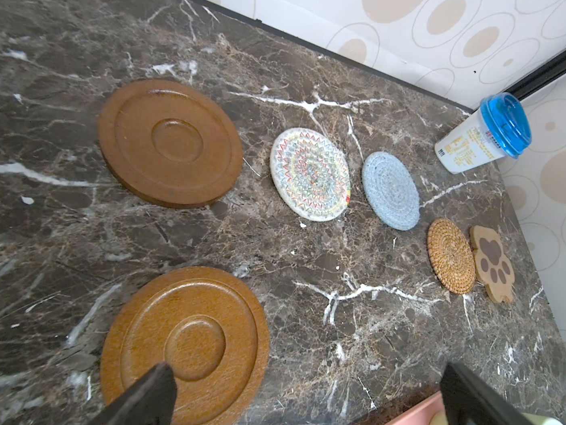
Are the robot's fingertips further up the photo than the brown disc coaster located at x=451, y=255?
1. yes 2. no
2
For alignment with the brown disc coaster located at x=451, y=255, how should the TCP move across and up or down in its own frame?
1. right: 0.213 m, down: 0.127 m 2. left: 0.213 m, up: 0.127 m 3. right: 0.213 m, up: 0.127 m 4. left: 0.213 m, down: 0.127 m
1
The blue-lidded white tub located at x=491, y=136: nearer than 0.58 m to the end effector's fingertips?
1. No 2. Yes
2
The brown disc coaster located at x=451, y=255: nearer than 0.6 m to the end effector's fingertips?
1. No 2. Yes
2
